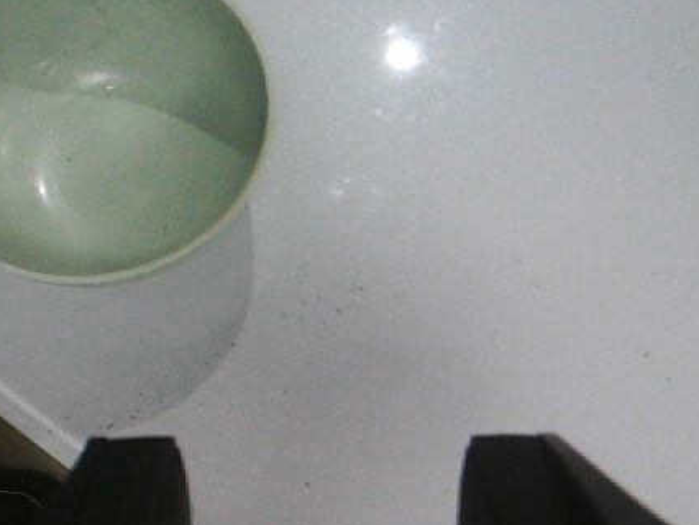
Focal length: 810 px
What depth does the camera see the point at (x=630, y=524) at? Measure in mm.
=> 87 millimeters
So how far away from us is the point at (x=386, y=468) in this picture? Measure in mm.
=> 317 millimeters
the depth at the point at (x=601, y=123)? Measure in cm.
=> 36.9 centimeters
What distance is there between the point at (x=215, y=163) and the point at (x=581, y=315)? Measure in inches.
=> 6.4 inches
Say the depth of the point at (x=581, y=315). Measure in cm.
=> 34.1 centimeters
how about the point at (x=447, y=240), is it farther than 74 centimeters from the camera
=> no
